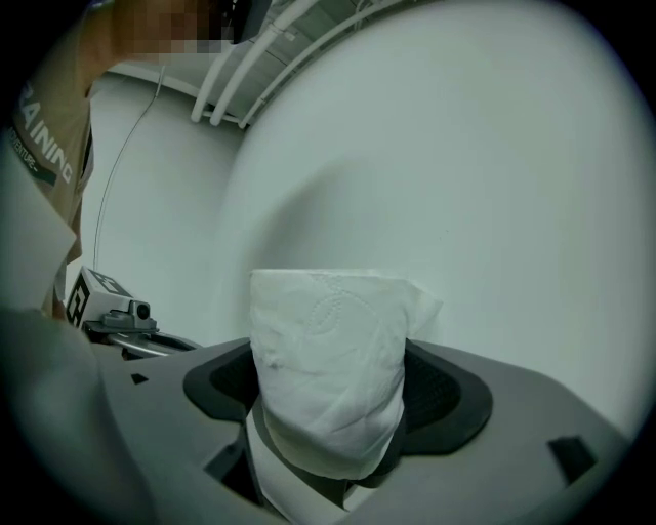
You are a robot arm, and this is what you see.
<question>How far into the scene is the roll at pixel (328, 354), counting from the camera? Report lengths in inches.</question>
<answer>2.5 in</answer>
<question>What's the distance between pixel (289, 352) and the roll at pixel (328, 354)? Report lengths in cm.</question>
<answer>1.8 cm</answer>
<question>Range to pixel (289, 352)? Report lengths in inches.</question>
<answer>2.5 in</answer>
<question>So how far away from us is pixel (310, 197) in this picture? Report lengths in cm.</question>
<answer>26.0 cm</answer>
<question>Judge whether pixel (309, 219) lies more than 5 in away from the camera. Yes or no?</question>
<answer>Yes</answer>
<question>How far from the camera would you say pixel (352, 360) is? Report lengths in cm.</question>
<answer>6.4 cm</answer>
